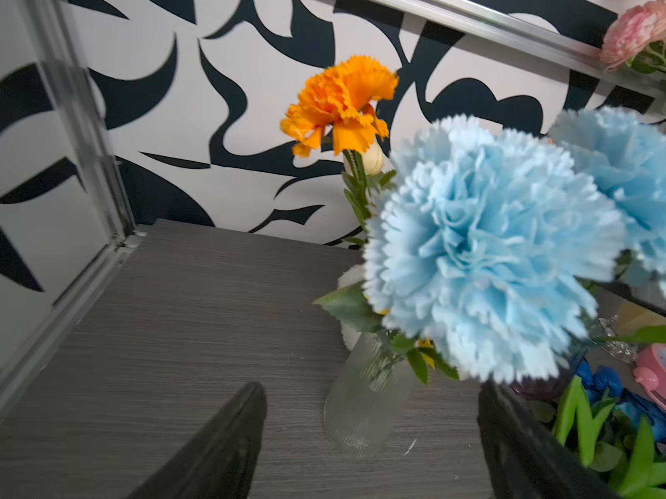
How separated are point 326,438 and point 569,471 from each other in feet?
1.082

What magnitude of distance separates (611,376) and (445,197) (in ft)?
1.697

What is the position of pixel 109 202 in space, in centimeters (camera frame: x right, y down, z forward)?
(-35.9, -7.3, 50.3)

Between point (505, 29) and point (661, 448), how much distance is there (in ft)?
1.775

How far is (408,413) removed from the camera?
14.69 inches

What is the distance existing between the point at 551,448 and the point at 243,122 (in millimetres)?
485

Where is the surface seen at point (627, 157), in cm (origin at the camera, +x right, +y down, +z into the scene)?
(9.0, -2.6, 7.4)

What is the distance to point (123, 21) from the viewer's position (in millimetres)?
371

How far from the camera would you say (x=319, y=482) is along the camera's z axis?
31.2 centimetres

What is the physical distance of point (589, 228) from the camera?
6.4 centimetres

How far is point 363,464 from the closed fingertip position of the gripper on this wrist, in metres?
0.297

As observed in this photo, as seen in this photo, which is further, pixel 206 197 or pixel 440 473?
pixel 206 197

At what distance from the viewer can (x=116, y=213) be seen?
1.696ft

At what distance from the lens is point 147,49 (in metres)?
0.389

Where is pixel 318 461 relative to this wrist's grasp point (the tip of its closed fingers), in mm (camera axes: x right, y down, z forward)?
(-26, 175, 228)

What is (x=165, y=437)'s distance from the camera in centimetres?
32.7

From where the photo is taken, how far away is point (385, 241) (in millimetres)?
74

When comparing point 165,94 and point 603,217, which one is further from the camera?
point 165,94

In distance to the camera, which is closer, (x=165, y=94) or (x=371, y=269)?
(x=371, y=269)

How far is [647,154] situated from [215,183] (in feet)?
1.746

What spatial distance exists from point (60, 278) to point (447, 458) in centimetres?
58.2

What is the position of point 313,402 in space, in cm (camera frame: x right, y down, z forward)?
(-2.2, 18.1, 36.7)

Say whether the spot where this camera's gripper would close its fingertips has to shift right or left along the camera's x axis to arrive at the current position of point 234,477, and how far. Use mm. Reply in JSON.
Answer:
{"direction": "left", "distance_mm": 36}

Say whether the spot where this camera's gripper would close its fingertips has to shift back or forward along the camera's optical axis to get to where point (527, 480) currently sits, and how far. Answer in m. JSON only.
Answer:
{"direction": "back", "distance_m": 0.026}

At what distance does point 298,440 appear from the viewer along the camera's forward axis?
336 mm

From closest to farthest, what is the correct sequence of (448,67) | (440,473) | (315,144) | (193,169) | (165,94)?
(315,144) < (440,473) < (448,67) < (165,94) < (193,169)

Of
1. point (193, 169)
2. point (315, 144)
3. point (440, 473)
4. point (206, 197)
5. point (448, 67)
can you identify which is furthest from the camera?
point (206, 197)
